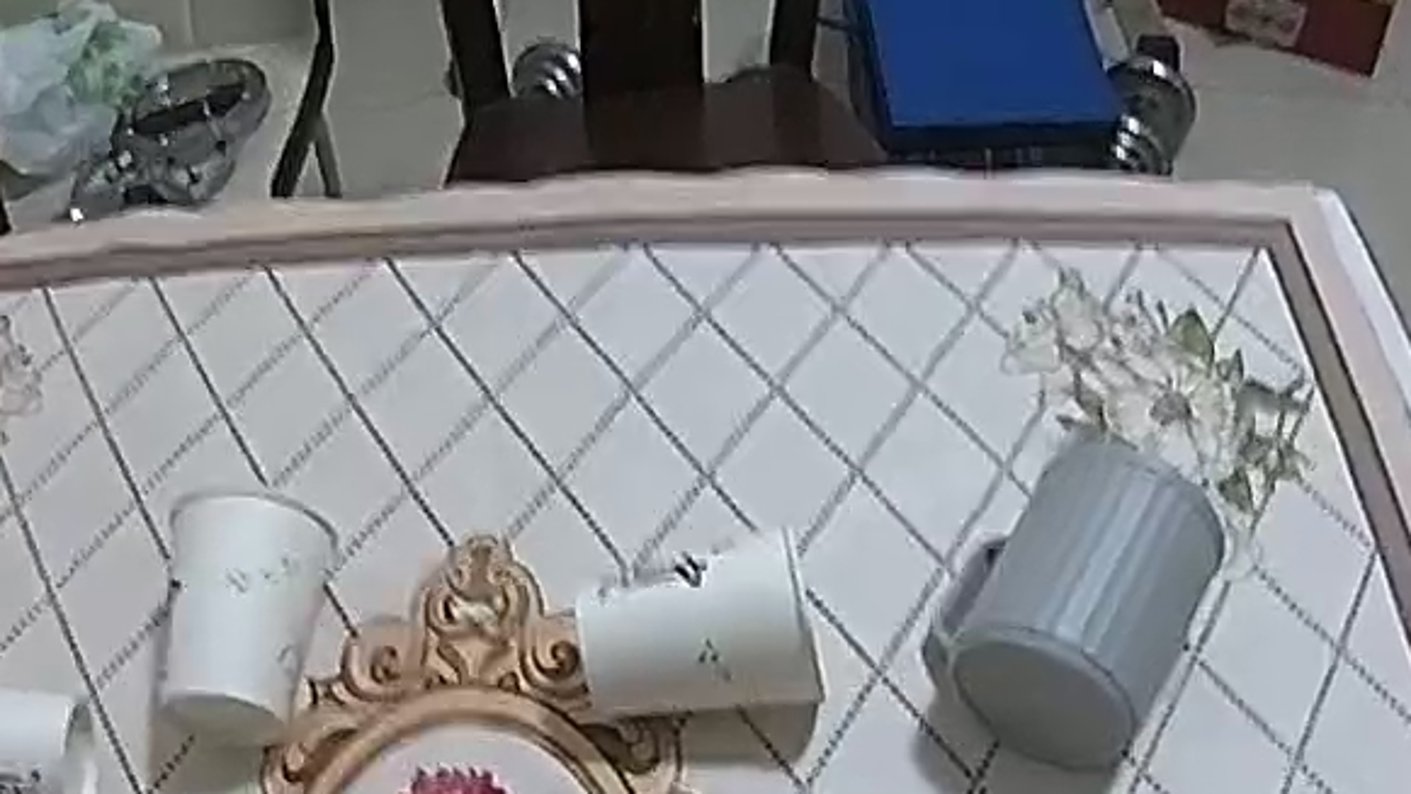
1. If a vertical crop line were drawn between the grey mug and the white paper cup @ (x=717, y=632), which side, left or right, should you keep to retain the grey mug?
Right
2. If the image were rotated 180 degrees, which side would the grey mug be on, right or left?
Left
